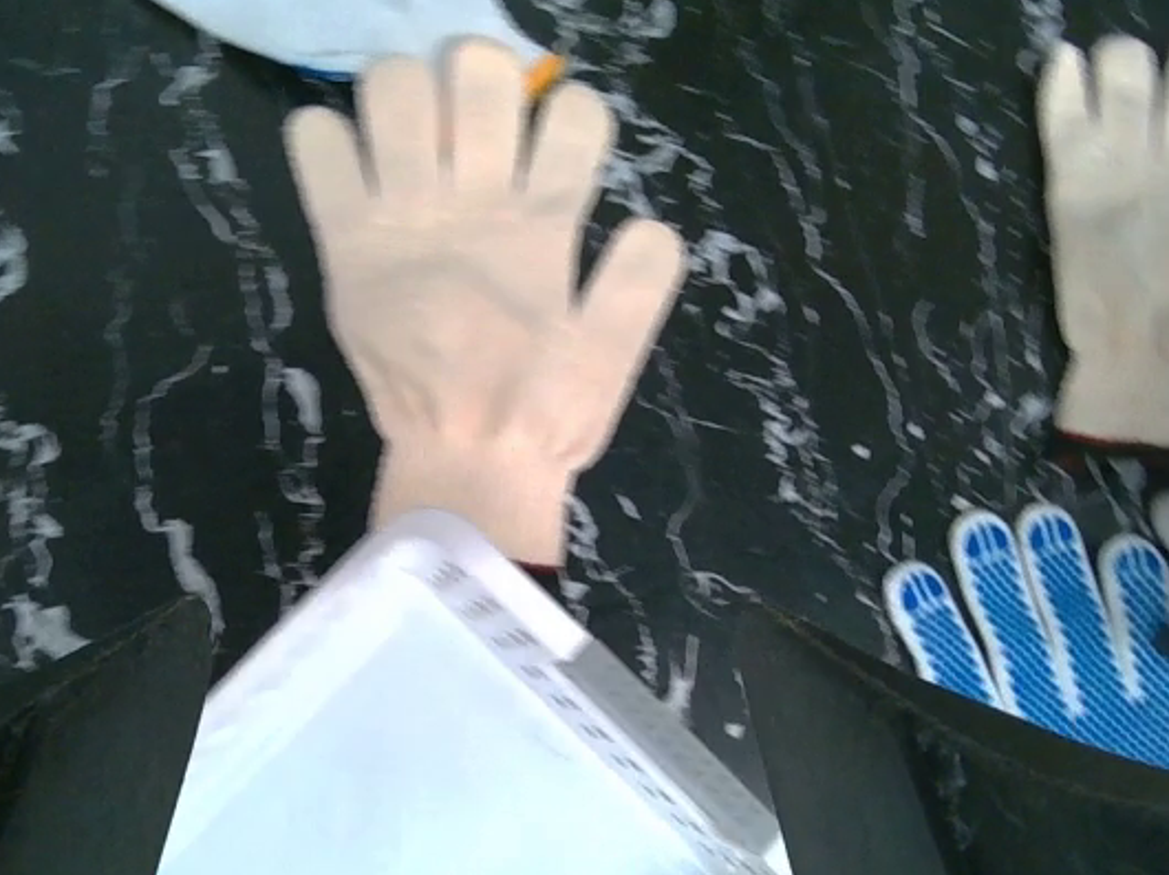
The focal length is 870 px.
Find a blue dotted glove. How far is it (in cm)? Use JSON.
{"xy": [1064, 657], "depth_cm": 34.7}
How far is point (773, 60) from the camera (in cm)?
37.7
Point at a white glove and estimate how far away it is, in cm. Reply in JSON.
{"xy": [497, 373], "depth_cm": 33.3}
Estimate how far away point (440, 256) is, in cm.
34.0
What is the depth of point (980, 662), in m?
0.343
